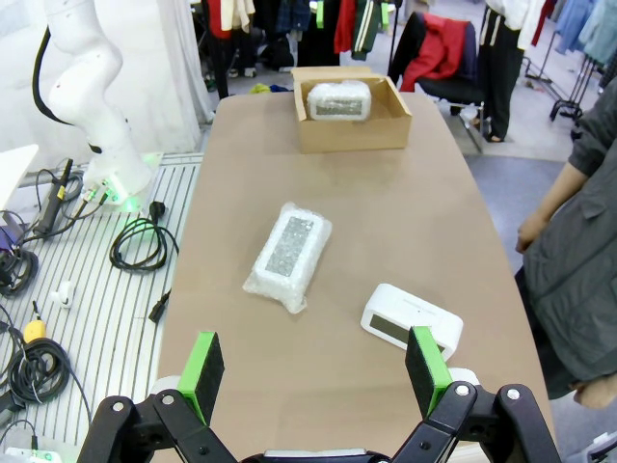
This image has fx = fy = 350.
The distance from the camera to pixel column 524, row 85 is 116.5 in.
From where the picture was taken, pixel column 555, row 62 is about 131.0 in away.
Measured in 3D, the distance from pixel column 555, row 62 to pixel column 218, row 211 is 190.2 in.
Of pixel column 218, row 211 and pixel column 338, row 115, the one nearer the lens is pixel column 218, row 211.
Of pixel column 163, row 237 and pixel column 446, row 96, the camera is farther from pixel column 446, row 96.
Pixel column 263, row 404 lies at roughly 17.5 in from the camera.
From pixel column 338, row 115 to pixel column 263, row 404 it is 25.5 in.
